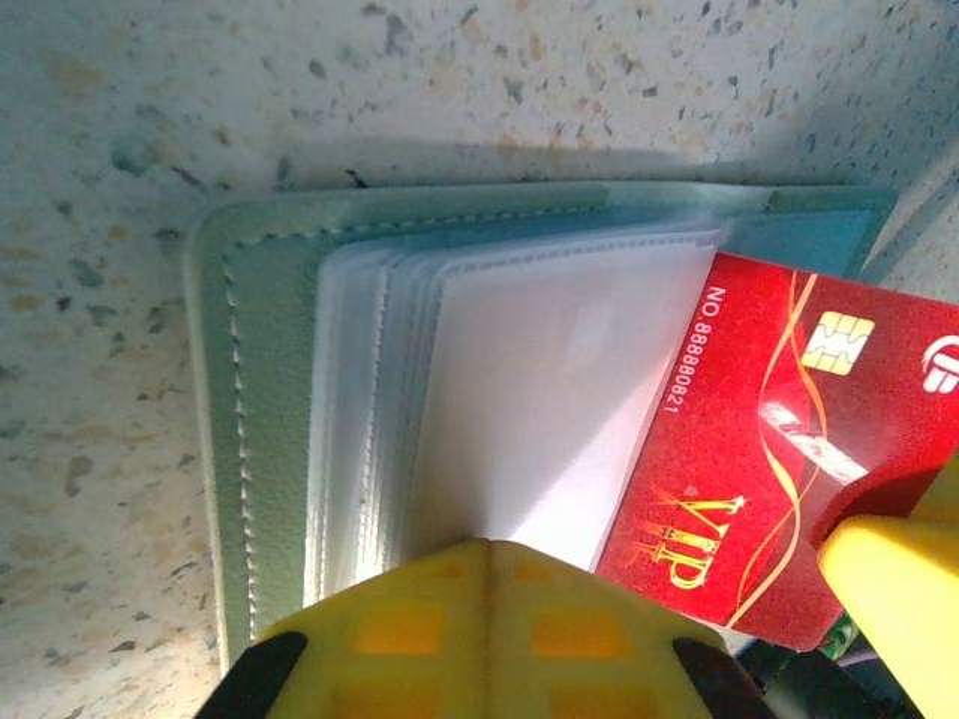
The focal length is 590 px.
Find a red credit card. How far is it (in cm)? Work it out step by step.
Location: (806, 412)
Edges: (662, 399), (917, 497)
Size in pixels = sqrt((917 - 662)**2 + (497 - 399)**2) = 273 px
True size ~ 5.0 cm
Depth = focal length * true size / size in pixels = 590 * 5.0 / 273 = 10.8 cm
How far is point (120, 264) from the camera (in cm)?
5.4
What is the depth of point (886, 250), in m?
0.178
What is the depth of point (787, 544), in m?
0.116
